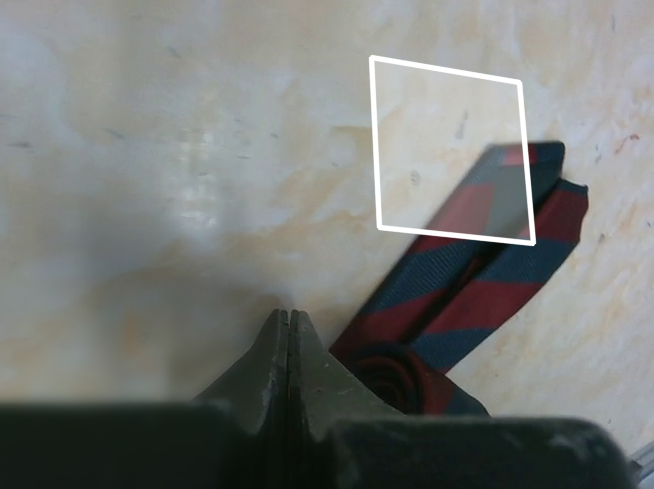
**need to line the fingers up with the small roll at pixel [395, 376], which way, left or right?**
Right

